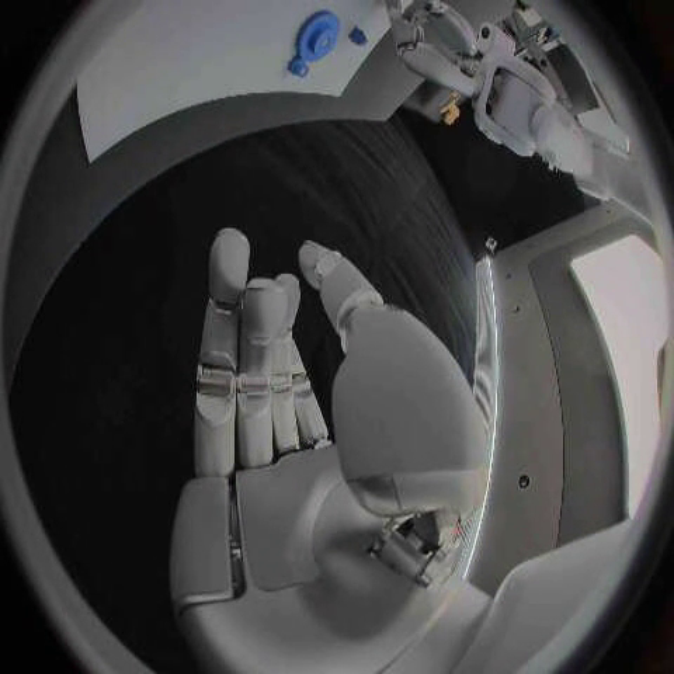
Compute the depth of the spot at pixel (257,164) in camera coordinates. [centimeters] The distance from the camera to the spot at pixel (257,164) is 57.9 cm.
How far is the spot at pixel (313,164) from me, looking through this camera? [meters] The spot at pixel (313,164) lies at roughly 0.742 m from the camera.
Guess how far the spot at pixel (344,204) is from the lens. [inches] From the viewpoint of this photo, the spot at pixel (344,204) is 31.6 in away.
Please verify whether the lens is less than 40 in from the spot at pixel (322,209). yep
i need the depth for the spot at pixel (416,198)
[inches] From where the picture was taken, the spot at pixel (416,198) is about 52.5 in away.
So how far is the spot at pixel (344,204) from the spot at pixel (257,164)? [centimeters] From the spot at pixel (344,204) to the spot at pixel (257,164) it is 41.0 cm.
